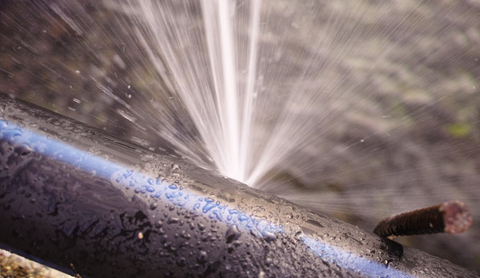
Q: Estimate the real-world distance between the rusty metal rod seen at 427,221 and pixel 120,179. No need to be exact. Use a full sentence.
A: The direct distance between the rusty metal rod seen at 427,221 and pixel 120,179 works out to 139 mm.
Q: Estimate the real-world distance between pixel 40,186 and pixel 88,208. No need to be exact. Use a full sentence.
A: The direct distance between pixel 40,186 and pixel 88,208 works out to 23 mm.
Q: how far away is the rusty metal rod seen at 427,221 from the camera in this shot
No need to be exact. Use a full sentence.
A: Relative to the camera, the rusty metal rod seen at 427,221 sits at a depth of 229 mm.
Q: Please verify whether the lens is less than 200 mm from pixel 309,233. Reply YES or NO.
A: NO.
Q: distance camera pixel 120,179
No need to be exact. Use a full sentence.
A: The camera depth at pixel 120,179 is 243 mm.
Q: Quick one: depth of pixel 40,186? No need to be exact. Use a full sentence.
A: From where the picture was taken, pixel 40,186 is about 233 mm away.
